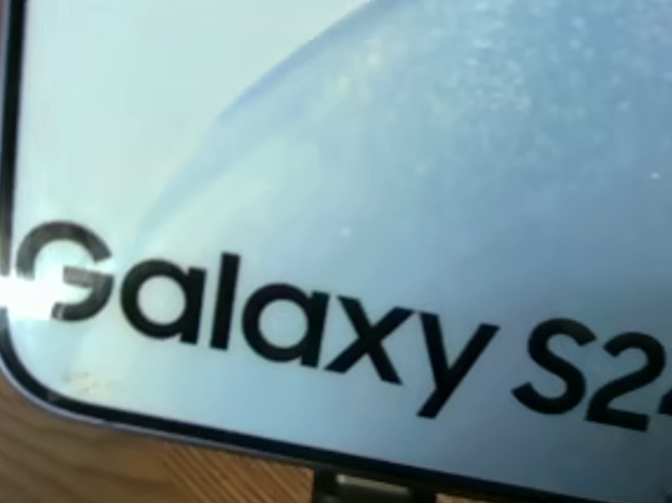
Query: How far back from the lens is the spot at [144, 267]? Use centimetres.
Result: 6.9 centimetres
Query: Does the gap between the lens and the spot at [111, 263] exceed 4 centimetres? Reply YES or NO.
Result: YES
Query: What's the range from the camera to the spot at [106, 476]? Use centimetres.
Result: 30.3 centimetres
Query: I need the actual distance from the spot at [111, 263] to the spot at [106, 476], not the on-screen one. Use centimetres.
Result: 26.0 centimetres
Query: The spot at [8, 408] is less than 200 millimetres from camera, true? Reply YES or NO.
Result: NO
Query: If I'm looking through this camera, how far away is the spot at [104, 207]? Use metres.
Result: 0.069 metres
